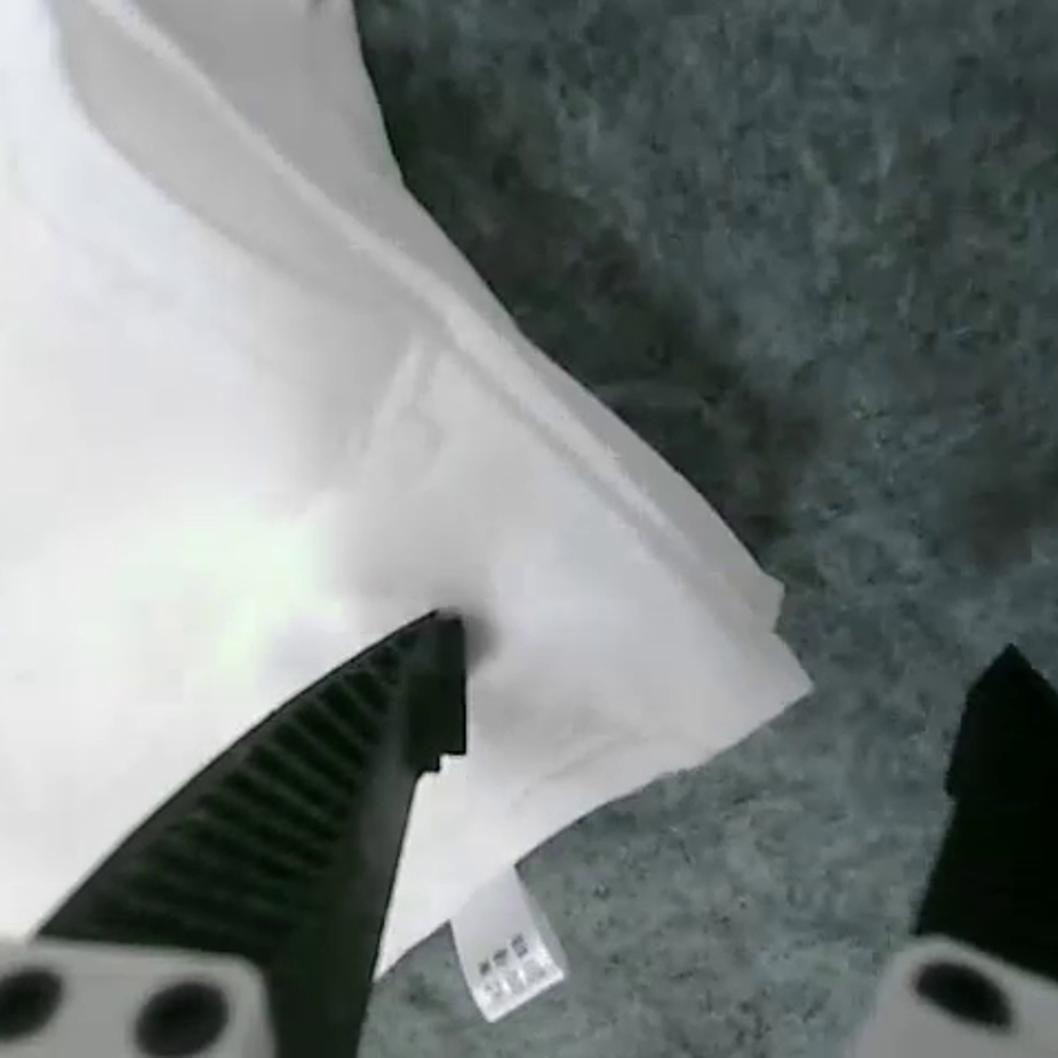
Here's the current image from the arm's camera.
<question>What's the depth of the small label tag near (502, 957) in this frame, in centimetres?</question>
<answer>14.7 cm</answer>
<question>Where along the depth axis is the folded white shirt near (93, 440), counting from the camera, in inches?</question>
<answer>5.1 in</answer>
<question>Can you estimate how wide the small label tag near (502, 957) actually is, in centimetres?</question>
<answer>1.4 cm</answer>
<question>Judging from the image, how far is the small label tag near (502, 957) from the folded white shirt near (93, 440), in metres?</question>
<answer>0.092 m</answer>
